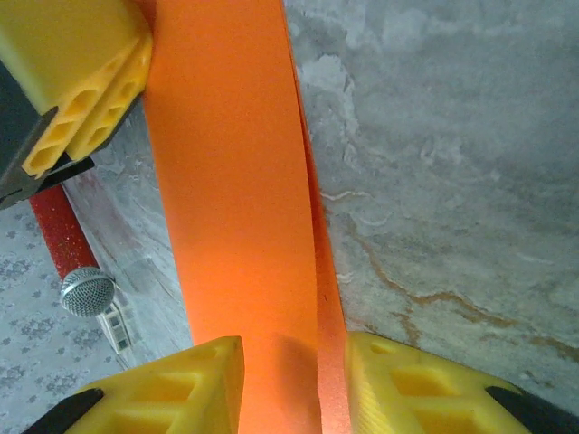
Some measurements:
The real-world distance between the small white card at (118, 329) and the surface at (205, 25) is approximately 43.4 centimetres.
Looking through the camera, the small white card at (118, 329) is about 43.7 centimetres away.
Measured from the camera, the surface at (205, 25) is 9.8 centimetres away.
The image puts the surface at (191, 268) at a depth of 16.5 centimetres.
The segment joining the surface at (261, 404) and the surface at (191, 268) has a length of 6.7 centimetres.
